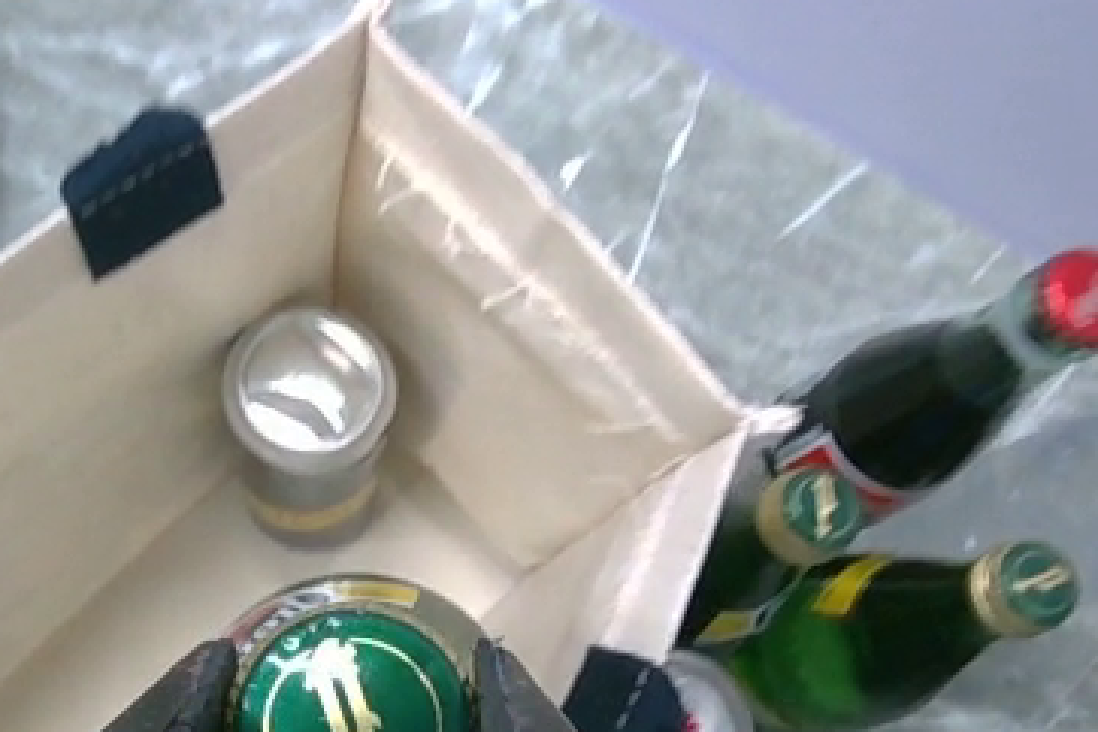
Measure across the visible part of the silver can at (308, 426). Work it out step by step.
Actual span: about 5.0 cm
Endpoints: (231, 426), (388, 426)
Span in the image = 388 - 231 = 157 px
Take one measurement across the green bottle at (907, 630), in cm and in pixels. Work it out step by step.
Actual span: about 5.0 cm
Endpoints: (864, 557), (939, 684)
Span in the image = sqrt((939 - 864)^2 + (684 - 557)^2) = 147 px
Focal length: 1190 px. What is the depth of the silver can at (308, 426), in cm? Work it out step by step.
Distance = focal length * actual span / span in the image = 1190 * 5.0 / 157 = 37.9 cm
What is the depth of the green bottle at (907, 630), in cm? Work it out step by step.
Distance = focal length * actual span / span in the image = 1190 * 5.0 / 147 = 40.5 cm
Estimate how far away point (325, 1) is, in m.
0.584
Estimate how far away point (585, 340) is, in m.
0.300
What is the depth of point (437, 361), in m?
0.399
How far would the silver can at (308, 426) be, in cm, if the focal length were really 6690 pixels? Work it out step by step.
Distance = focal length * actual span / span in the image = 6690 * 5.0 / 157 = 213.1 cm
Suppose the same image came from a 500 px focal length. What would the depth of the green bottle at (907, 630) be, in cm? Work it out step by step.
Distance = focal length * actual span / span in the image = 500 * 5.0 / 147 = 17.0 cm
